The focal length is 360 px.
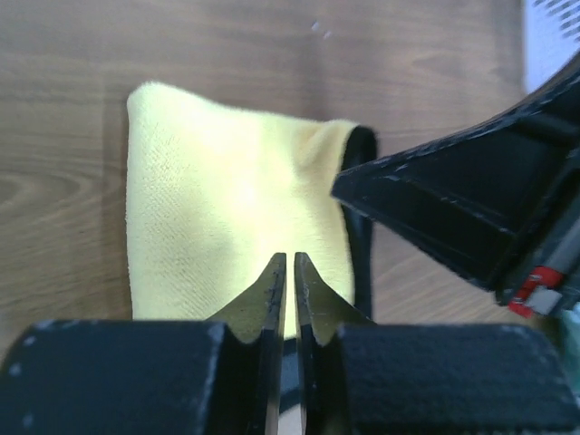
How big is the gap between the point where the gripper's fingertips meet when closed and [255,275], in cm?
4.7

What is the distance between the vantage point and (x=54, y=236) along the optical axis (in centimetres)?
15.0

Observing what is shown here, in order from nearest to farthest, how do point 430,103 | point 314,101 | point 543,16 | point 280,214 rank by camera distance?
1. point 280,214
2. point 314,101
3. point 430,103
4. point 543,16

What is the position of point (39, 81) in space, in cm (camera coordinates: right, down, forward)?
(-10.8, -5.7, 15.0)

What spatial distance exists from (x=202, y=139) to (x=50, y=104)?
6.6 cm

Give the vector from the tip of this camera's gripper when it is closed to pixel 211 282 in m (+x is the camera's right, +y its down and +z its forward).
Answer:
(-0.038, 0.016, 0.026)

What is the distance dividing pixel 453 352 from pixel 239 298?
70mm

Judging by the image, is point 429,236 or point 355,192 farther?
point 355,192

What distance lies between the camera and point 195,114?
17.9 centimetres

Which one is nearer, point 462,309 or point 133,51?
point 133,51

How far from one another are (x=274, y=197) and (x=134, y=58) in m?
0.10

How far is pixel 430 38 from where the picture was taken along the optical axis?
0.31 m

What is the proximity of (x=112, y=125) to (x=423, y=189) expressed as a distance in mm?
143

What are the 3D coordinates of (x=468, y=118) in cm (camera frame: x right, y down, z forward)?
(17.3, -9.4, 34.3)

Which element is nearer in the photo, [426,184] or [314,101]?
[426,184]

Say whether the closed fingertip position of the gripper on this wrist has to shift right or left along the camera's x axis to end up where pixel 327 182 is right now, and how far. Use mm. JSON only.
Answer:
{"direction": "right", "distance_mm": 23}

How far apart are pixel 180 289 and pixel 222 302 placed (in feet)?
0.07

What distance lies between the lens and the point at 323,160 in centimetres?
21.5

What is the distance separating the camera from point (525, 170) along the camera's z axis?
12.0cm

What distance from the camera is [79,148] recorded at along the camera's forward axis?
15.7cm

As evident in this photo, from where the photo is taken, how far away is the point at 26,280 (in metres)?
0.14

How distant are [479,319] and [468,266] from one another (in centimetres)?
25.0

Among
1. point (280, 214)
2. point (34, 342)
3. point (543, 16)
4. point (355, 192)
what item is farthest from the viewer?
point (543, 16)

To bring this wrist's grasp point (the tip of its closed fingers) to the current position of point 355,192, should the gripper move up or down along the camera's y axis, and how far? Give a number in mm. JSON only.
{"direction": "up", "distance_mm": 28}

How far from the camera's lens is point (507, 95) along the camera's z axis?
390 millimetres

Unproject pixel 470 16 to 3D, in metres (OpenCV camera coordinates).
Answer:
(0.180, -0.200, 0.353)

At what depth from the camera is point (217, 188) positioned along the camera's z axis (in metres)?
0.18
